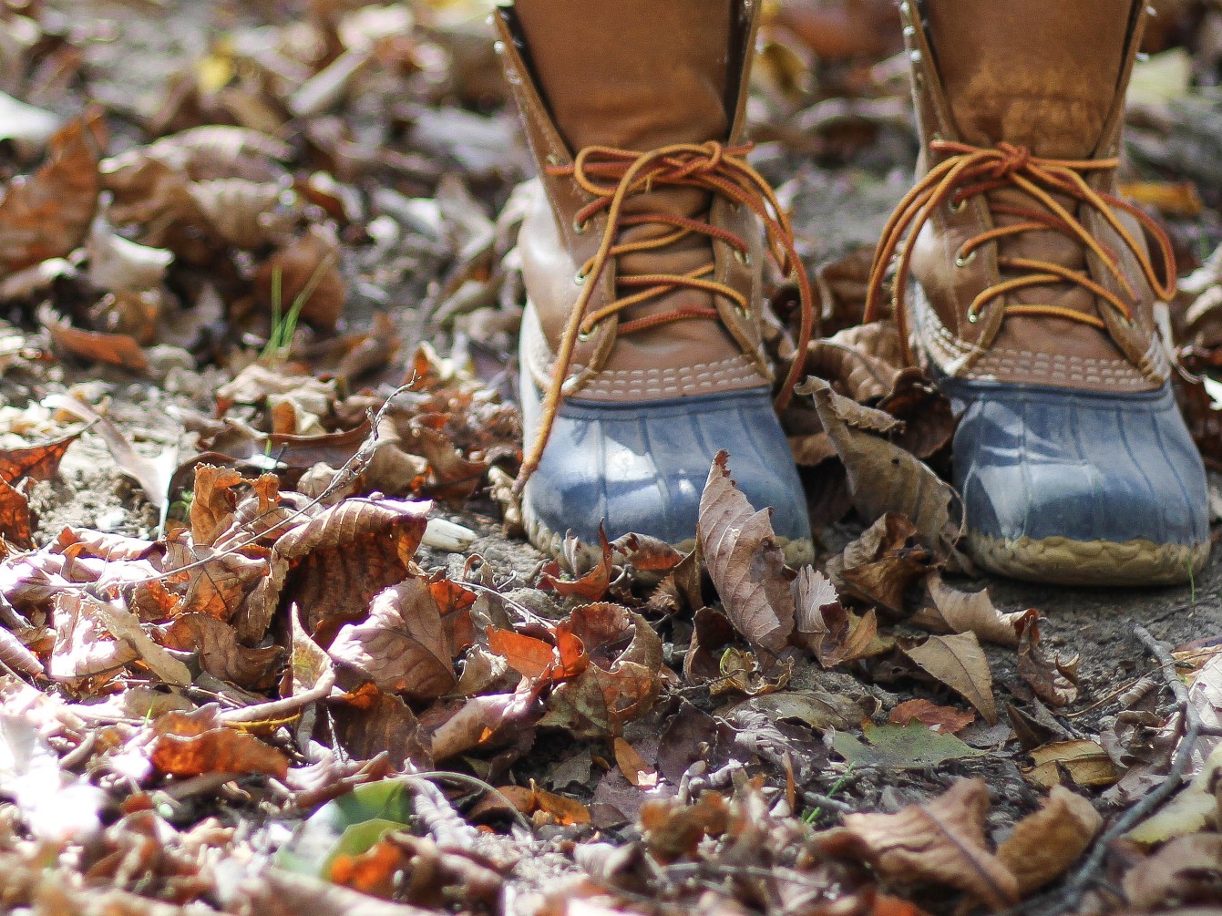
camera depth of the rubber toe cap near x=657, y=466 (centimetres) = 77
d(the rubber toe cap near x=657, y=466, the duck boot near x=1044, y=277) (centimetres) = 17
